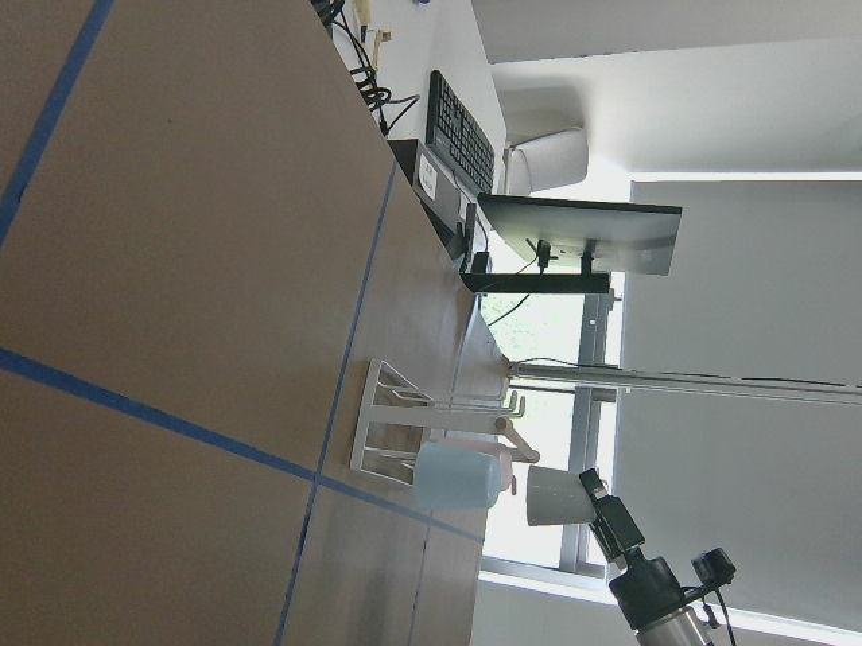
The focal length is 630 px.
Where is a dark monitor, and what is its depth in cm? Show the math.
Position in the image: (626, 236)
Endpoints: (495, 229), (674, 241)
Size in pixels = √((674 − 495)² + (241 − 229)²) = 179 px
Real size ≈ 31.2 cm
Depth = focal length × real size ÷ size in pixels = 630 × 31.2 ÷ 179 = 109.8 cm
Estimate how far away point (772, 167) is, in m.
2.586
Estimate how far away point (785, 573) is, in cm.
223.0
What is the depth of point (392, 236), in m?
0.785
